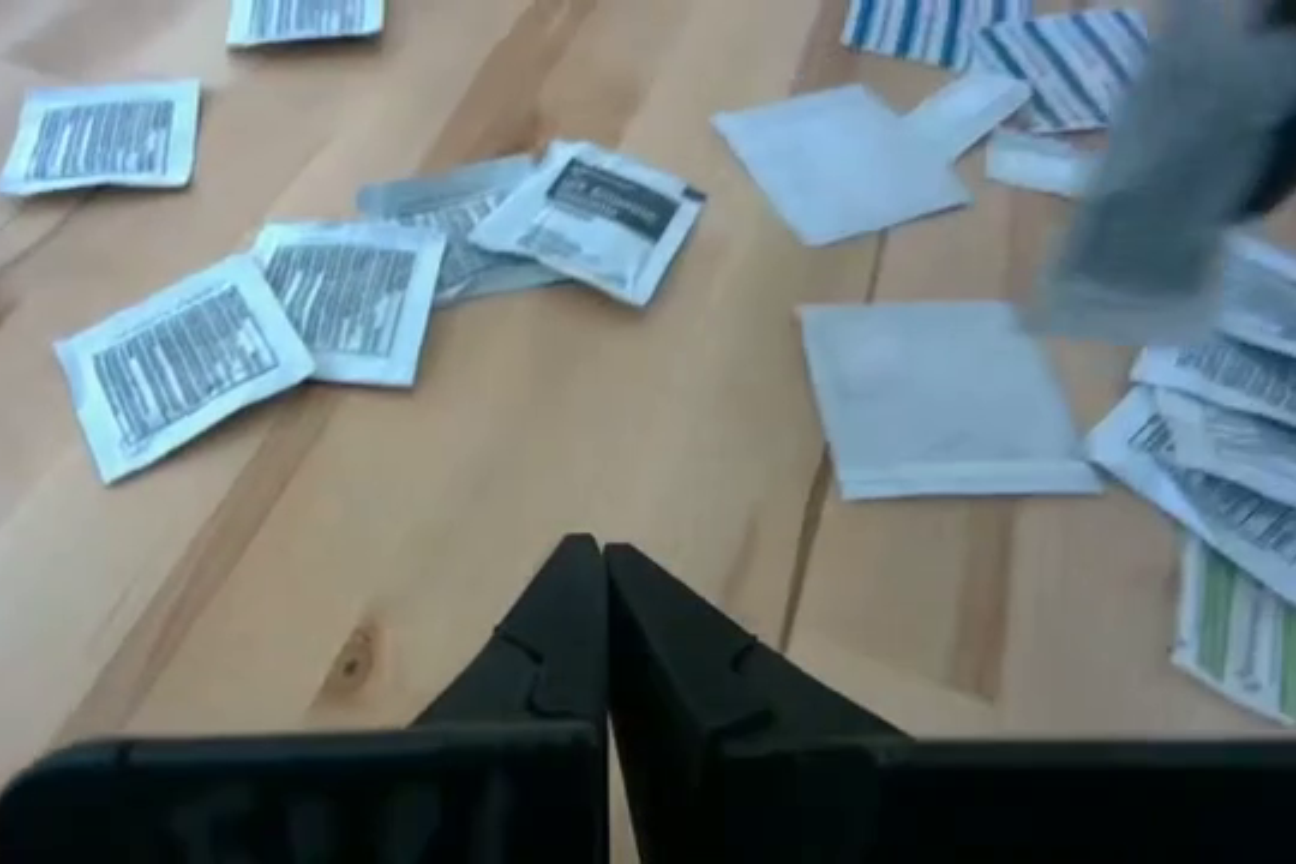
Q: If you cut the picture in two and binned the half with the blue-and-white striped strip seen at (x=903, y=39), which half, left or right, did you bin?
A. right B. left
A: A
Q: Trimming the picture strip by strip from its bottom, does the plain white packet seen at (x=946, y=418) survive longer than the blue-and-white striped strip?
A. no B. yes
A: A
